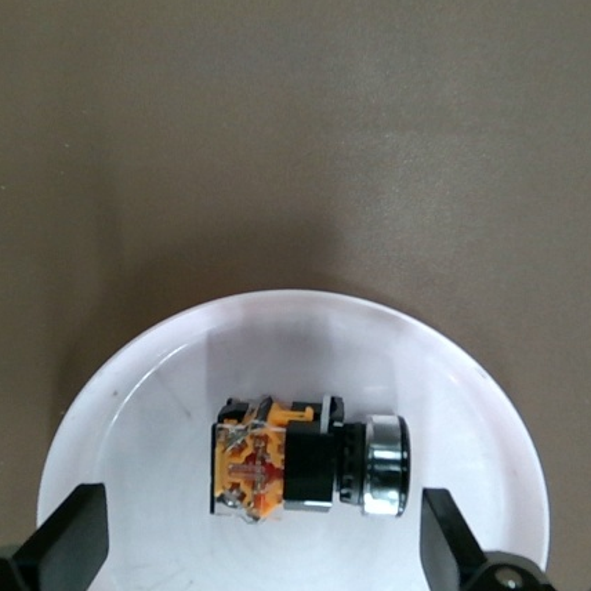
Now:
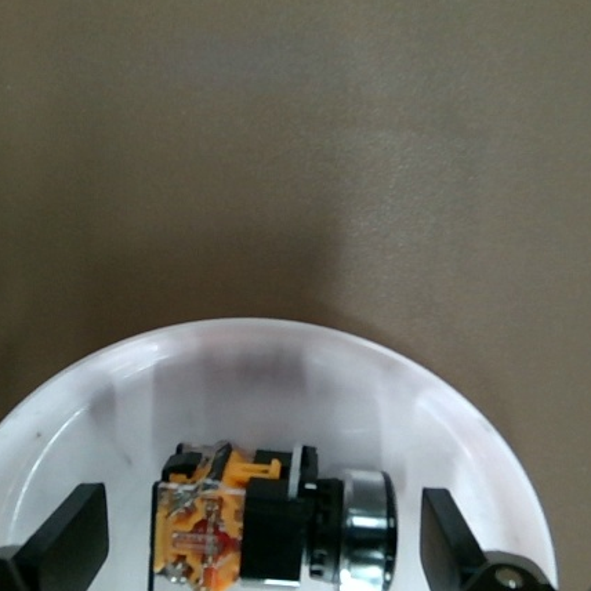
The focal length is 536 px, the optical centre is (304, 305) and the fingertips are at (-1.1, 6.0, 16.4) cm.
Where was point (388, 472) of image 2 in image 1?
[403, 416]
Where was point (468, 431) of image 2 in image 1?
[471, 383]
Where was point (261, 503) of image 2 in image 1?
[299, 436]
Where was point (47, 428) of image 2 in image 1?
[122, 388]
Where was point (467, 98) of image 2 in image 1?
[459, 101]
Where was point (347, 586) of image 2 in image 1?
[370, 506]
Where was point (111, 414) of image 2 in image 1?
[173, 375]
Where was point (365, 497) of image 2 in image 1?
[383, 435]
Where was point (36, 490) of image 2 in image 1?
[114, 439]
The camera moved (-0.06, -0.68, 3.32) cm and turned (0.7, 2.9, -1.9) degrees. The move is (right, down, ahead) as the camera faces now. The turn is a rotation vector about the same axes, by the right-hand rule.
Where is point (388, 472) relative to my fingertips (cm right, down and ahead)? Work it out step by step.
Match in image 1: (403, 416)
Lens distortion: small
Corrected for the turn = (403, 416) rotated by (-0.7, -2.9, 1.9) degrees = (372, 425)
Parallax in y = 425 - 472 = -47 px
Pixels from centre = 425 - 305 = 120 px
Depth = (focal length * move down - pixels from centre * move ahead) / parallax = (536 * (-0.68) - 120 * 3.32) / (-47) = (-364.48 - 398.4) / (-47) = -762.88 / (-47) = 16.2 cm
Right of the camera = (x - centre x) * depth / focal length = (388 - 304) * 16.2 / 536 = 2.5 cm
Down from the camera = (y - centre y) * depth / focal length = (472 - 305) * 16.2 / 536 = 5.0 cm
From the fingertips = (right, down, depth) - fingertips = (2.5, 5.0, 16.2) - (-1.1, 6.0, 16.4) = (3.6, -1.0, -0.2) cm
Between the fingers? maybe
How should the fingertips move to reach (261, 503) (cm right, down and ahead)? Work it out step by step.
Match in image 1: (299, 436)
Lens distortion: small
Corrected for the turn = (299, 436) rotated by (-0.7, -2.9, 1.9) degrees = (267, 443)
Parallax in y = 443 - 503 = -60 px
Pixels from centre = 443 - 305 = 138 px
Depth = (focal length * move down - pixels from centre * move ahead) / parallax = (536 * (-0.68) - 138 * 3.32) / (-60) = (-364.48 - 458.16) / (-60) = -822.64 / (-60) = 13.7 cm
Right of the camera = (x - centre x) * depth / focal length = (261 - 304) * 13.7 / 536 = -1.1 cm
Down from the camera = (y - centre y) * depth / focal length = (503 - 305) * 13.7 / 536 = 5.1 cm
From the fingertips = (right, down, depth) - fingertips = (-1.1, 5.1, 13.7) - (-1.1, 6.0, 16.4) = (0.0, -0.9, -2.7) cm
Between the fingers? maybe
